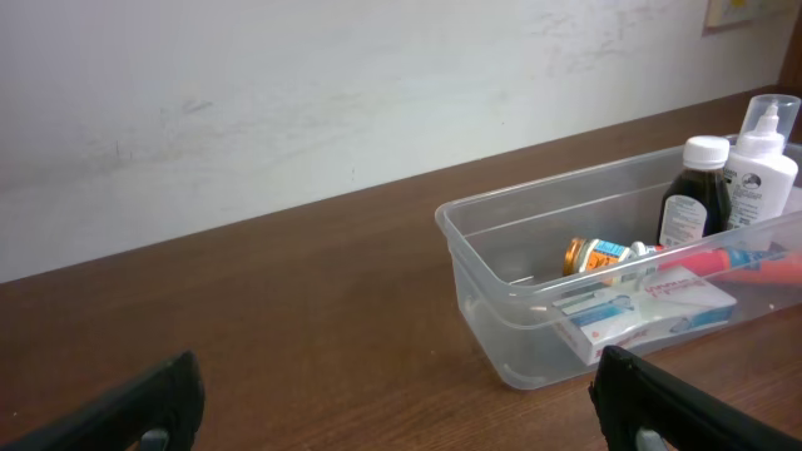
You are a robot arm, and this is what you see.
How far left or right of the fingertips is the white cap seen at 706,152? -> 0.254 m right
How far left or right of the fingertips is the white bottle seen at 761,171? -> 0.293 m right
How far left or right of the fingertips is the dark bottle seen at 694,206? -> 0.257 m right
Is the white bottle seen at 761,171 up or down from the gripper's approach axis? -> down
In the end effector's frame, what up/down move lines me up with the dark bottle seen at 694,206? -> 0.067 m down
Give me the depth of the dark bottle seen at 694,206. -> 0.353 m
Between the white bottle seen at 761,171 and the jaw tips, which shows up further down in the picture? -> the jaw tips
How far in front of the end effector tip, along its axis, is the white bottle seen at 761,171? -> 0.244 m
